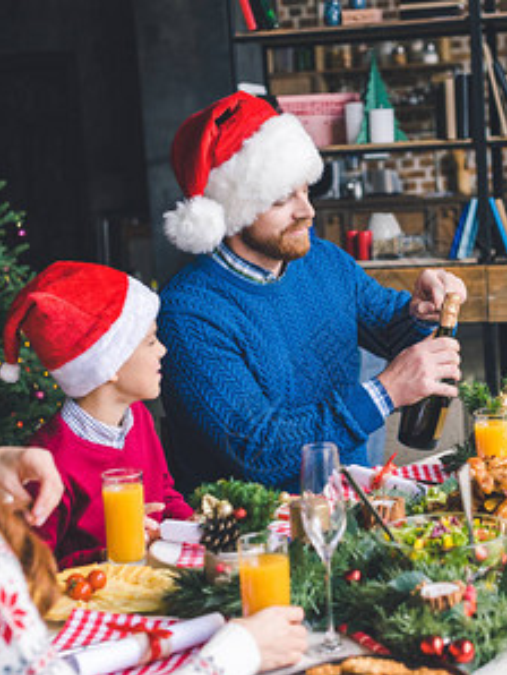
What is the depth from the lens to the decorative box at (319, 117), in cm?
471.1
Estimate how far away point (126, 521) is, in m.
1.70
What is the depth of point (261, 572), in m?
1.35
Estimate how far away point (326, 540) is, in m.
1.40
